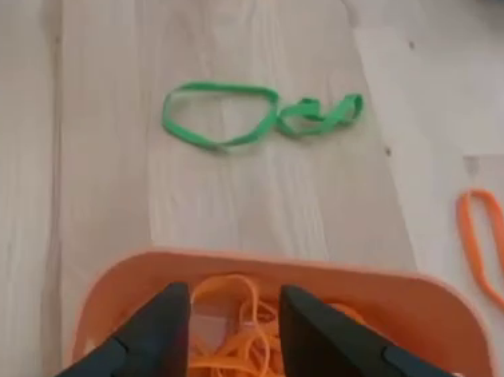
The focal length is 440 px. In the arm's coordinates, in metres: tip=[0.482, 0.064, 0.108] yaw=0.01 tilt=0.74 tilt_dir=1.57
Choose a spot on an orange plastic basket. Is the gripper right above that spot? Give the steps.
Orange plastic basket: at (411, 308)
Where the gripper would land: (219, 341)
Offset right in the image ≈ 0.079 m
Offset up in the image ≈ 0.010 m
Image right, in the arm's axes = (cos(yaw), sin(yaw)) = (cos(0.01), sin(0.01)) = (1.000, 0.010)
Image up, in the arm's axes = (-sin(yaw), cos(yaw)) = (-0.010, 1.000)
Move = offset right * image right + offset up * image up = 0.079 * (1.000, 0.010) + 0.010 * (-0.010, 1.000) = (0.079, 0.011) m
Goal = tip + move = (0.482, 0.064) + (0.079, 0.011) = (0.561, 0.075) m
Length of the move = sqrt(0.079^2 + 0.011^2) = 0.080 m
Lined up (within 0.02 m)? 0.080 >= 0.02, so no
